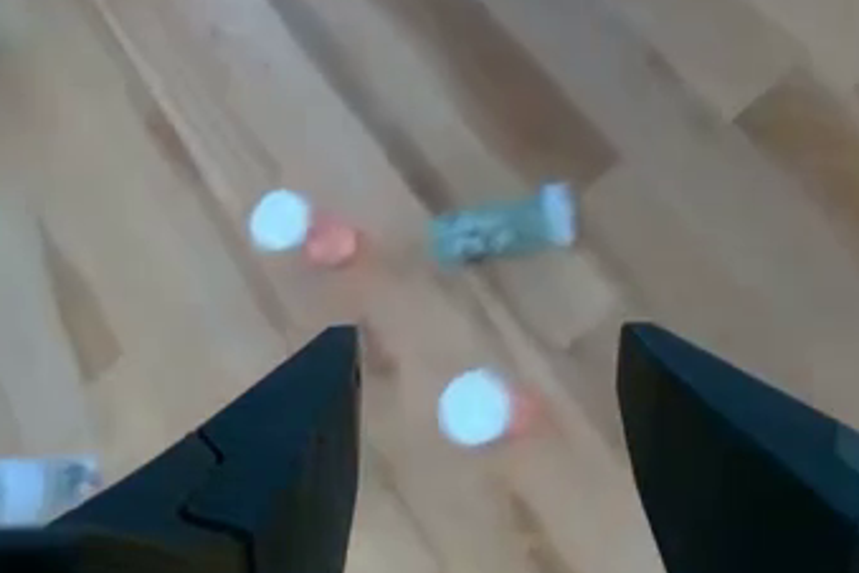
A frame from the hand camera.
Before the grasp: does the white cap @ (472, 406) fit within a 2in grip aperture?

Yep

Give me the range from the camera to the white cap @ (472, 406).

12.3in

